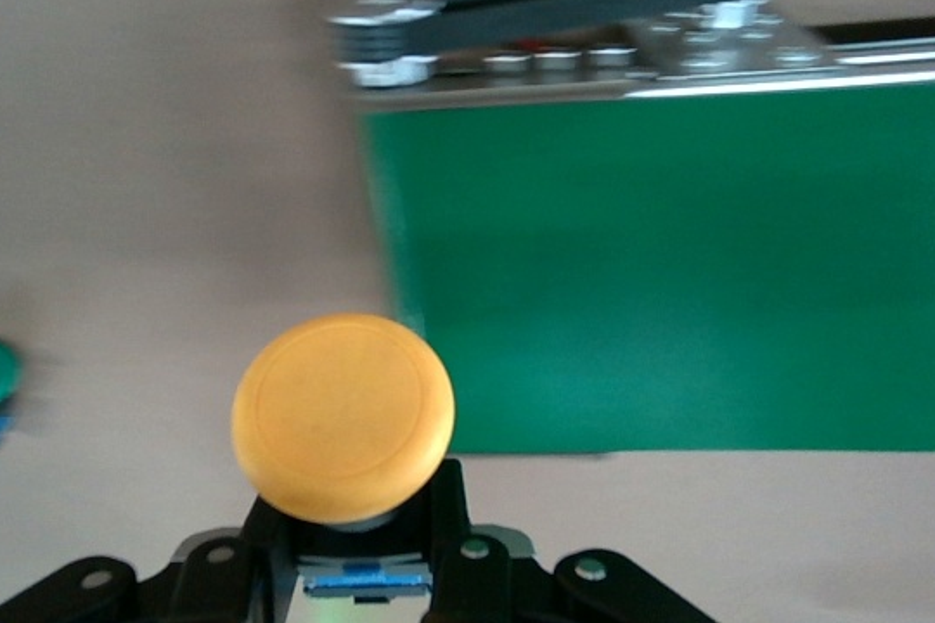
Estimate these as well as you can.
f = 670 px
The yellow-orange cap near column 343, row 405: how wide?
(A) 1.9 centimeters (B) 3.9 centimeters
B

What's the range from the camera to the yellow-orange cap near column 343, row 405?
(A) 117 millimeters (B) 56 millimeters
A

